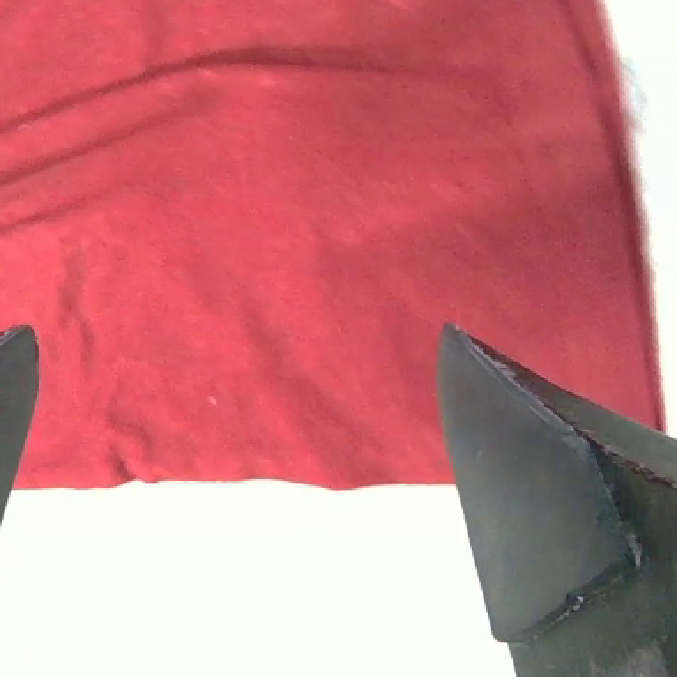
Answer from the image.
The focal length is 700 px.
you're the gripper. is the cloth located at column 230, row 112 less than 42 millimetres from your fingertips? Reply YES or NO.
=> NO
